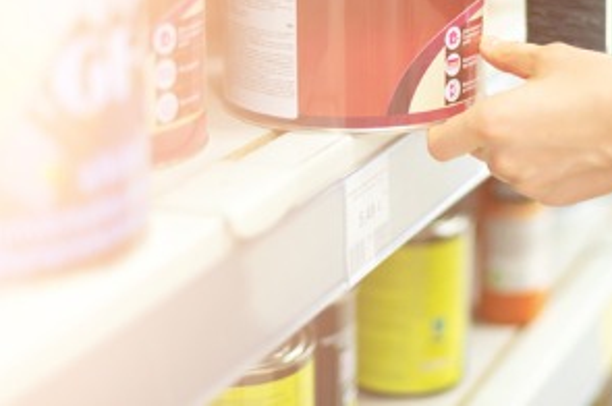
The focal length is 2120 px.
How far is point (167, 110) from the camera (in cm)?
115.9
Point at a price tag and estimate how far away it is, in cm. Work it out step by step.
Location: (366, 216)
Edge pixels: (353, 284), (376, 158)
Apparent span = √((376 - 353)² + (284 - 158)²) = 128 px
Physical span ≈ 7.5 cm
Depth = focal length · physical span / apparent span = 2120 · 7.5 / 128 = 124.2 cm
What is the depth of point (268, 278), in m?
1.133
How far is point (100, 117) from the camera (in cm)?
99.1
